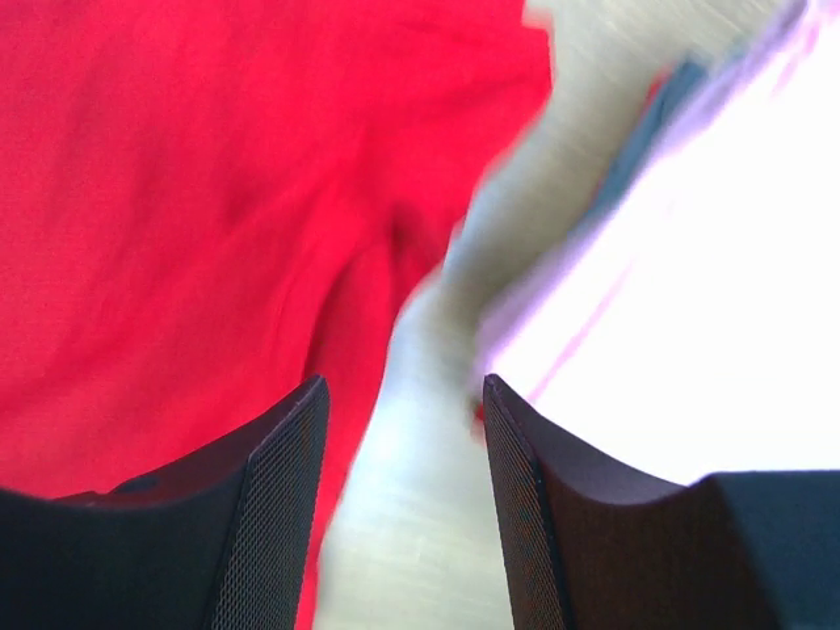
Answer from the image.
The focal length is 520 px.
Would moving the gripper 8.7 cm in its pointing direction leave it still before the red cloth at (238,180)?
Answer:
Yes
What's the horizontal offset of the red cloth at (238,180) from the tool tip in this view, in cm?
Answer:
left 7.6
